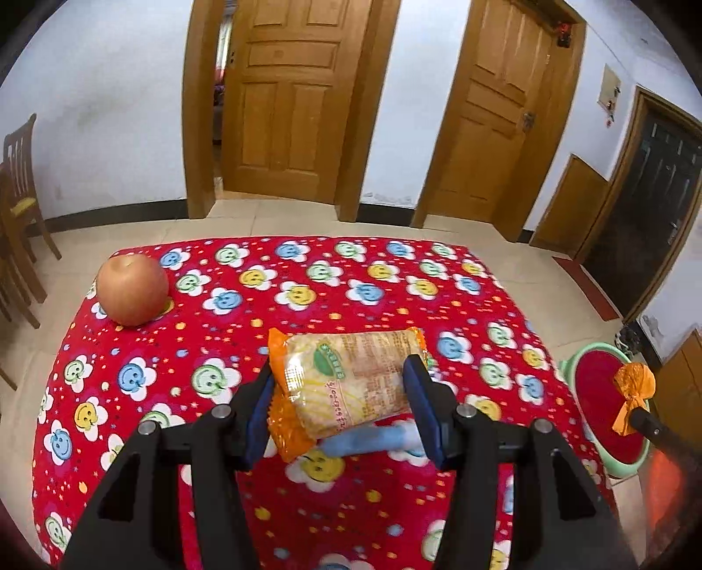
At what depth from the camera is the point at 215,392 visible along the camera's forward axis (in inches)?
6.91

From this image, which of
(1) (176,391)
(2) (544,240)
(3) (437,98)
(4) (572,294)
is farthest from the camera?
(2) (544,240)

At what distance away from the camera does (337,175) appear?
1.510 meters

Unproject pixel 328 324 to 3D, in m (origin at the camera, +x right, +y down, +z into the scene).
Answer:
(-0.017, 0.031, 0.245)

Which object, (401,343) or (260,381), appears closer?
(260,381)

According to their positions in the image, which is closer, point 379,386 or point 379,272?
point 379,386

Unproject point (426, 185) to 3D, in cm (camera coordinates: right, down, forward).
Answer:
(45.8, -61.2, 144.5)

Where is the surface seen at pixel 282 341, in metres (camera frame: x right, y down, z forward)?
(-0.027, 0.021, 0.107)

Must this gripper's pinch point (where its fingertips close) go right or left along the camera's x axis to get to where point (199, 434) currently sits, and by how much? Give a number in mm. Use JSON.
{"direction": "left", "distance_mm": 42}

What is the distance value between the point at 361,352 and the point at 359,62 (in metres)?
1.519

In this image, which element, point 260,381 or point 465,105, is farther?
point 465,105

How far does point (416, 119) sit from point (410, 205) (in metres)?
0.529

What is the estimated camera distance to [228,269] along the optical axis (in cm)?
27.7

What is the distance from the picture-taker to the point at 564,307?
4.367ft

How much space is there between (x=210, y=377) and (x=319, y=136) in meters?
1.513

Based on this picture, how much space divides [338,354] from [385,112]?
4.473ft

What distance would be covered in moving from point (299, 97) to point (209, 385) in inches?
61.09

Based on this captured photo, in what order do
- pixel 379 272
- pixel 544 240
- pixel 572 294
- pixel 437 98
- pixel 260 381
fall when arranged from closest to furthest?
pixel 260 381 < pixel 379 272 < pixel 437 98 < pixel 572 294 < pixel 544 240

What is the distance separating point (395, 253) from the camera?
0.351 meters

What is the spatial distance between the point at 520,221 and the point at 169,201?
237.7cm

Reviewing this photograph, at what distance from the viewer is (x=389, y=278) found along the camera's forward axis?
310 mm

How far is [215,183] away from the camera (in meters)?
1.602

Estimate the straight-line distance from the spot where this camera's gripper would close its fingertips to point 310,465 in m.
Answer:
0.088

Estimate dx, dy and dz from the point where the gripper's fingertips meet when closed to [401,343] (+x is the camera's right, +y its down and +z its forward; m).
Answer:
(0.027, -0.008, 0.003)

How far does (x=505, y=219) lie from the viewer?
1839mm

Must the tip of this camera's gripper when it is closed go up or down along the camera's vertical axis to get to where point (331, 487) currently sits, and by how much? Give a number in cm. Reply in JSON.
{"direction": "down", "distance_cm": 9.3}

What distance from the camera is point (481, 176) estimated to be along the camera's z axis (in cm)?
166.7
